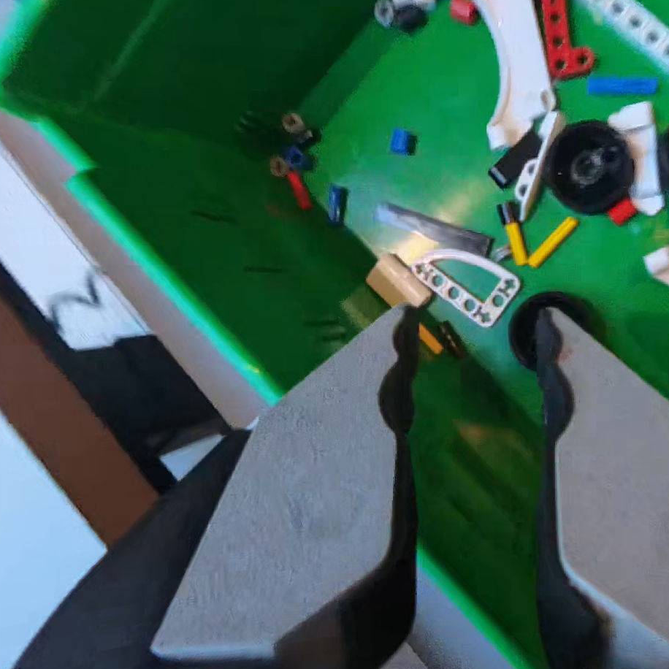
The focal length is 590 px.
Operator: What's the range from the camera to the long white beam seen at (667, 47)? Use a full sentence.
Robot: The distance from the camera to the long white beam seen at (667, 47) comes out to 18.7 centimeters.
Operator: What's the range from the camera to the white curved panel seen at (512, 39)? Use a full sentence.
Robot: The distance from the camera to the white curved panel seen at (512, 39) comes out to 21.1 centimeters.
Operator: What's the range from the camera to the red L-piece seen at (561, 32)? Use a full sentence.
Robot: The distance from the camera to the red L-piece seen at (561, 32) comes out to 20.1 centimeters.
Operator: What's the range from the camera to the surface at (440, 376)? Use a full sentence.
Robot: The distance from the camera to the surface at (440, 376) comes out to 21.3 centimeters.
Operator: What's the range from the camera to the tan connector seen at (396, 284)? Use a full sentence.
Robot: The distance from the camera to the tan connector seen at (396, 284) comes out to 23.4 centimeters.
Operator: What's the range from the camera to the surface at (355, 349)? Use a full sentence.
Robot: The distance from the camera to the surface at (355, 349) comes out to 11.6 centimeters.
